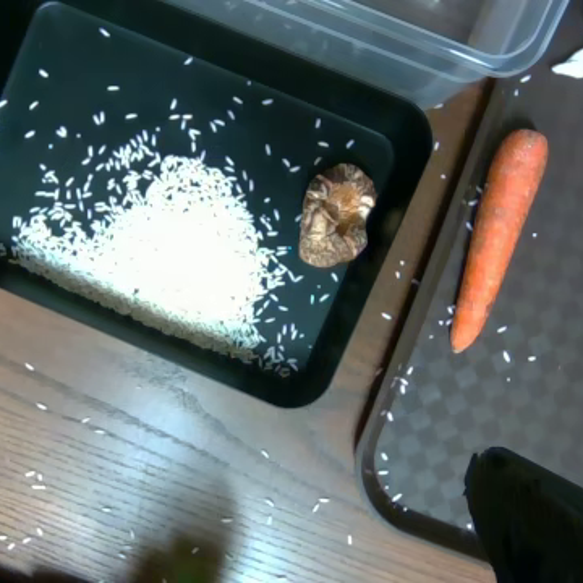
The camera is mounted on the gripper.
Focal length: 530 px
Question: left/right + up/down from the tool axis to the orange carrot located at (520,159)
Reply in plain English.
Answer: The in-plane displacement between the gripper axis and the orange carrot located at (520,159) amounts to 17.2 cm to the right and 0.9 cm up.

Question: After going 40 cm forward, am I still short of the orange carrot located at (520,159)?
Answer: No

